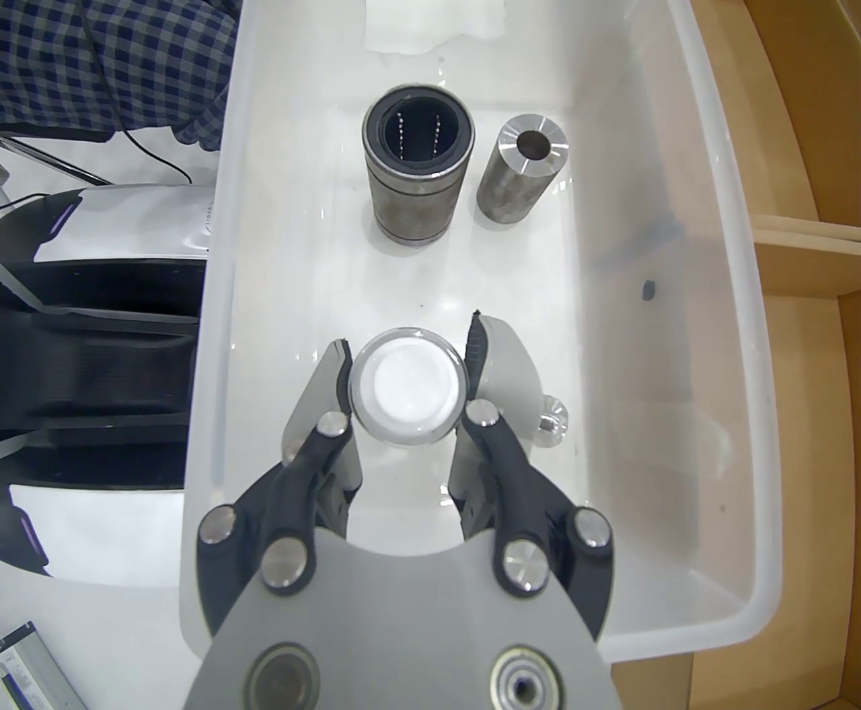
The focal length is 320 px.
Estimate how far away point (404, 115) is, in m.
0.152
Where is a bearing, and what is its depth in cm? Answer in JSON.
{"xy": [418, 182], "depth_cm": 14.3}
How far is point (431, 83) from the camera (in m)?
0.206
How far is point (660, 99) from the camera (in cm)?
13.9
